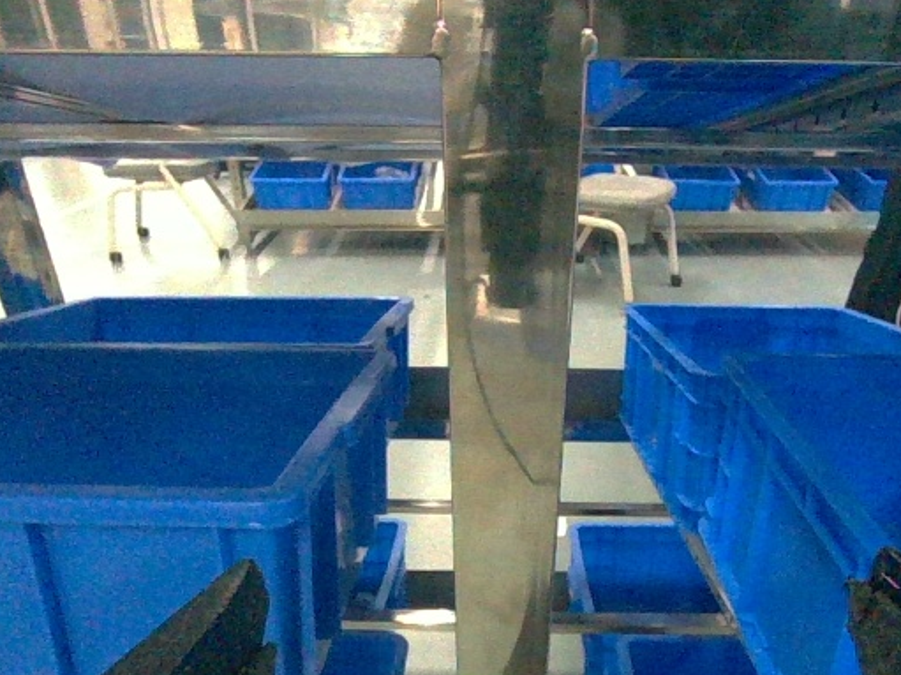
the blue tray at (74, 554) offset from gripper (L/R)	Left 227 mm
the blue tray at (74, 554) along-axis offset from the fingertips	205 mm
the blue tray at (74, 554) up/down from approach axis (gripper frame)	Down 171 mm
